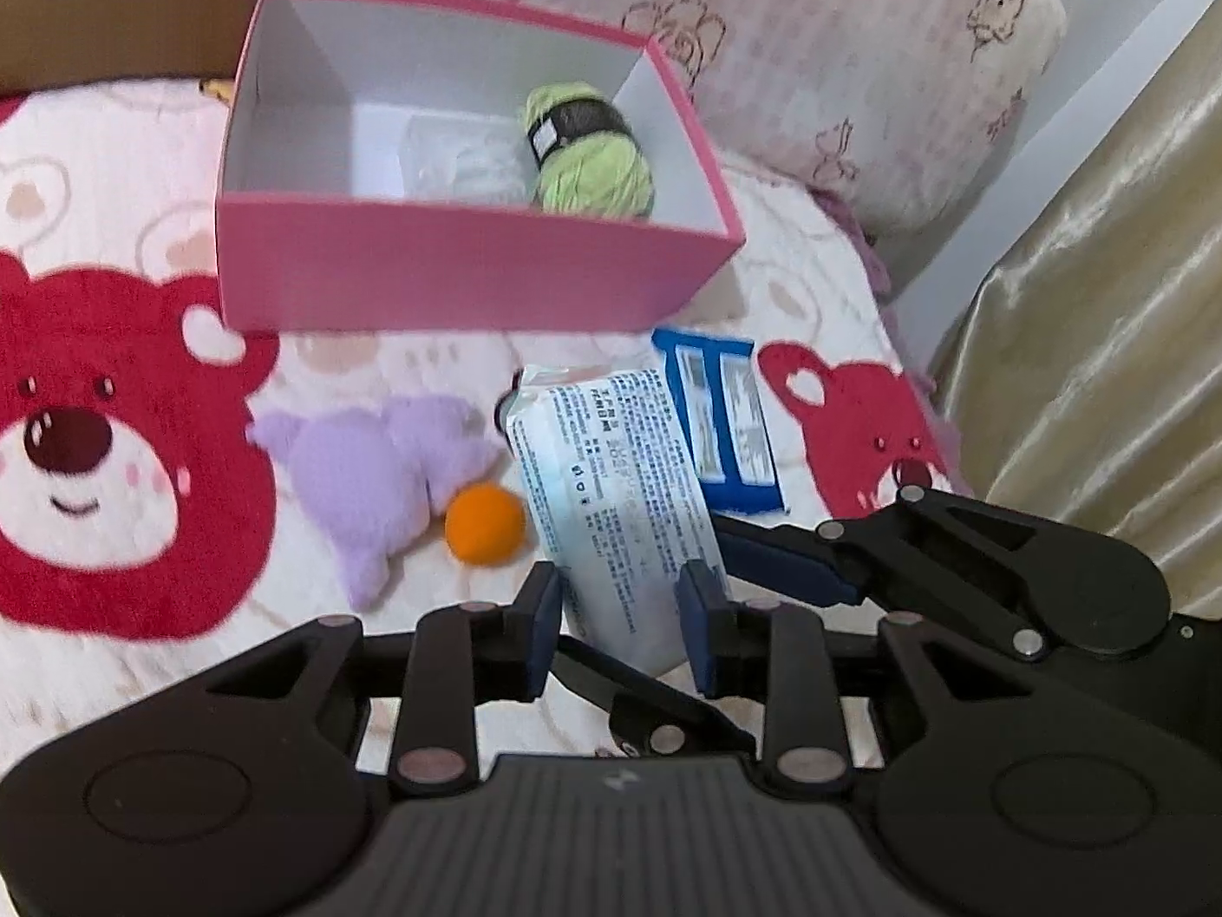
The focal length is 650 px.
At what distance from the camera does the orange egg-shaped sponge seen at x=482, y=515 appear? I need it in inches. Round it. 12 in
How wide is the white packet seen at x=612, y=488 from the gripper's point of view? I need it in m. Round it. 0.04 m
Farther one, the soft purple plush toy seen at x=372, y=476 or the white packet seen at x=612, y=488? the soft purple plush toy
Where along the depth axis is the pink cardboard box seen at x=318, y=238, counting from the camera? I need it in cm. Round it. 27 cm
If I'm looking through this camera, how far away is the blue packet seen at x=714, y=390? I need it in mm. 431 mm
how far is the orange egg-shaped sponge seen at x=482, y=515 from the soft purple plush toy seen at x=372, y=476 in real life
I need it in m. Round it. 0.06 m
